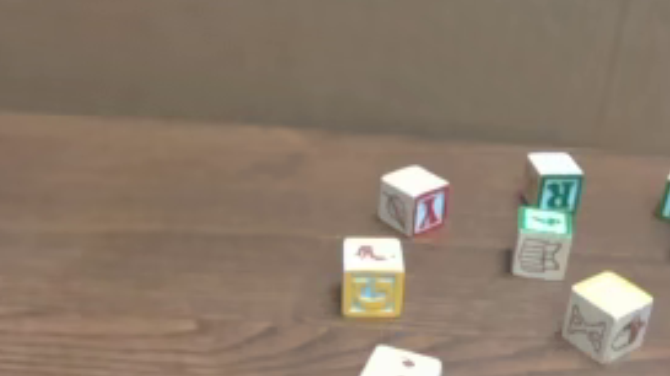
<question>Which side of centre, left or right, is the only one the pale wooden cube @ 609,303 is present in?</question>
<answer>right</answer>
<question>Sweeping your gaze down the frame from its upper edge, which would you notice first, the pale wooden cube @ 609,303 or the top cube @ 413,192?</question>
<answer>the top cube</answer>
<question>If the gripper were lined up over the top cube @ 413,192 but meant to reach the pale wooden cube @ 609,303, which way should it shift in the image, left or right?</question>
<answer>right</answer>
